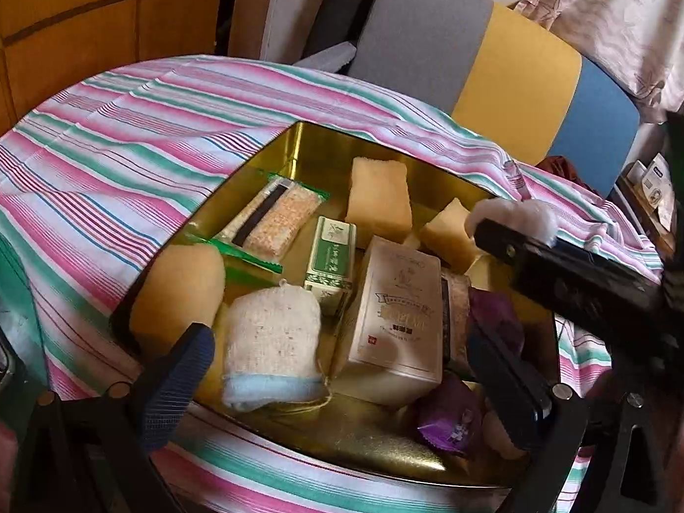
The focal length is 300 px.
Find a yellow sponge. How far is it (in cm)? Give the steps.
Position in the image: (378, 206)
Edges: (348, 203), (409, 203)
Apparent size = 409 - 348 = 61 px
True size ≈ 5.4 cm
Distance = focal length · true size / apparent size = 300 · 5.4 / 61 = 26.6 cm
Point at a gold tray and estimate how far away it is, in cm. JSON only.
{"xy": [351, 433], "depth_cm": 15.6}
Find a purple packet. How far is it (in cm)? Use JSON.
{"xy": [449, 413], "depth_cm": 13.6}
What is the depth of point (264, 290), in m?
0.168
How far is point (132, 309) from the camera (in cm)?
12.5
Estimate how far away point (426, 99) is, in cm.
89.8
